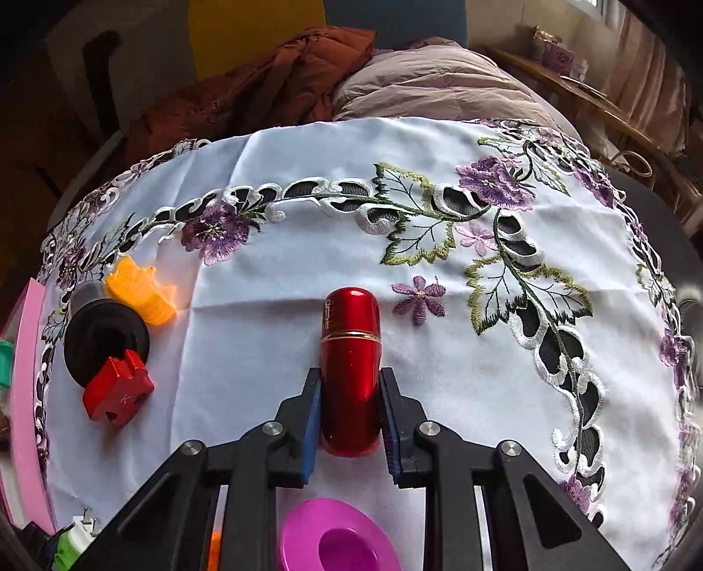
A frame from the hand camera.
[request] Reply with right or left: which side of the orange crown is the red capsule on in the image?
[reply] right
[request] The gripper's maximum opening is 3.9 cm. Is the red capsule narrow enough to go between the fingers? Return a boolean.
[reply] true
